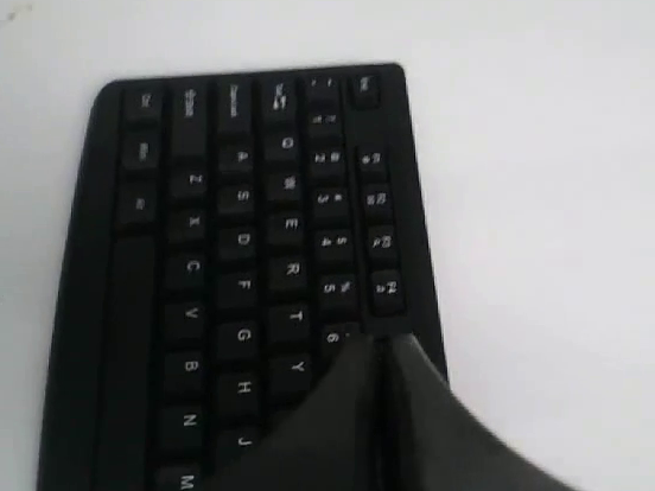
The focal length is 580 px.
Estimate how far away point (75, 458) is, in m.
0.202
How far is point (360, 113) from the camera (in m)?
0.259
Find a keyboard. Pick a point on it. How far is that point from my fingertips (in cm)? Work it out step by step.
Where the fingertips would meet: pixel (381, 406), depth ≈ 12.0 cm
Keyboard: pixel (248, 230), depth ≈ 23.3 cm
Forward = object depth - fingertip depth = 23.3 - 12.0 = 11.3 cm
Right of the fingertips ≈ -5.2 cm
Down from the fingertips ≈ -3.8 cm
Distance = √(forward² + right² + down²) = √(11.3² + (-5.2)² + (-3.8)²) = 13.0 cm
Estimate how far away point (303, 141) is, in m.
0.252
